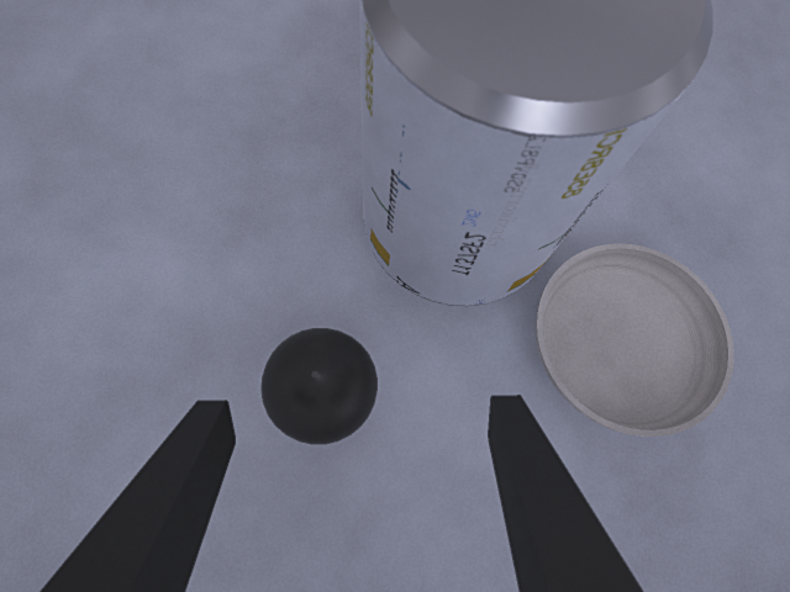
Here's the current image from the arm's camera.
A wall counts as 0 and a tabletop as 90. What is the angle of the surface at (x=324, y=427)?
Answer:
36°
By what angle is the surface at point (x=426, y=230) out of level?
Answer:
90°
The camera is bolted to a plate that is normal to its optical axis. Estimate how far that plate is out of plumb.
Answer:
71°
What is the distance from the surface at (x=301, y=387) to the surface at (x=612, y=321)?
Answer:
117 millimetres
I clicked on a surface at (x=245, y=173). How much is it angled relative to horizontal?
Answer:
0°
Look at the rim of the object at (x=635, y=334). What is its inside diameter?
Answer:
64 millimetres
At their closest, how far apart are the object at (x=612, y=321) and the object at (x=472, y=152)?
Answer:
5 millimetres
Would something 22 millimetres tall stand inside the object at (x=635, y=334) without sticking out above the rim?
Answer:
nope
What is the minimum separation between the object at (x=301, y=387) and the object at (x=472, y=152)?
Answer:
29 millimetres
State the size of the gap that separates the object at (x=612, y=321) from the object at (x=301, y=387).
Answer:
56 millimetres
